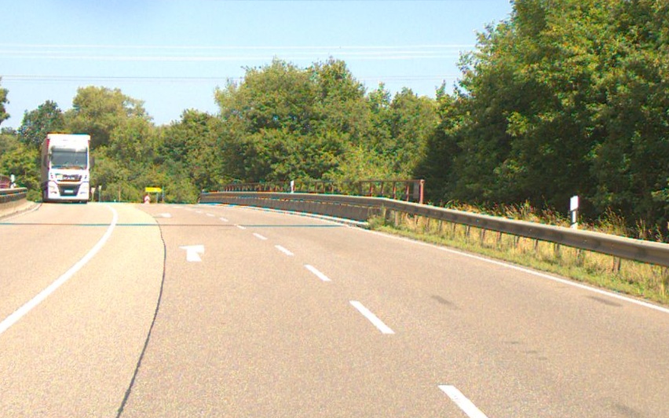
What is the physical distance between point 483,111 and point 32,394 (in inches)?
1221

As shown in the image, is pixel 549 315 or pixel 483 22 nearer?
pixel 549 315

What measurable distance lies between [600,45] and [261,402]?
2714cm

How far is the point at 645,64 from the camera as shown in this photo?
29.5 m

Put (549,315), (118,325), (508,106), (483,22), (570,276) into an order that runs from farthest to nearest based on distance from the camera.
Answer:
(483,22), (508,106), (570,276), (549,315), (118,325)

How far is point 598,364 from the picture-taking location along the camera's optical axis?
1039 centimetres

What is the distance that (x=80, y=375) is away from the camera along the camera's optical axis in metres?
9.35

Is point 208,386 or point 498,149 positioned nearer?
point 208,386

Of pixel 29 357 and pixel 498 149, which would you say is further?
pixel 498 149

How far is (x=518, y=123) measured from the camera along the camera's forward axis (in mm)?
35098

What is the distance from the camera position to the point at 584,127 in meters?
33.8

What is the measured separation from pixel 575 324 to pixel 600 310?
1560 mm

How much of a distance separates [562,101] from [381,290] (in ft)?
59.7

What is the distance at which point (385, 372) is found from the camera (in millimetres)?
9751

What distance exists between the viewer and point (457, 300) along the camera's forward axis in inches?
607

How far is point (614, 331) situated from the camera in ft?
41.0

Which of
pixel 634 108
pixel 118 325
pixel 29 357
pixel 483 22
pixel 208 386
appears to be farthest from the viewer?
pixel 483 22

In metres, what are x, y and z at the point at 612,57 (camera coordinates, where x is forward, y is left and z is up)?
(33.64, -7.39, 3.83)

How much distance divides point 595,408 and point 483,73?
33.0m

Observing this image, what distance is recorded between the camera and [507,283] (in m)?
17.7

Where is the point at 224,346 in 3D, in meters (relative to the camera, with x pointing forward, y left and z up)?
(11.09, 0.96, -1.14)

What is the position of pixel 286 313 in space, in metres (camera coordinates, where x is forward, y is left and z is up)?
(13.56, 0.51, -1.06)

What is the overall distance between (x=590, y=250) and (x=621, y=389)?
12.8 m
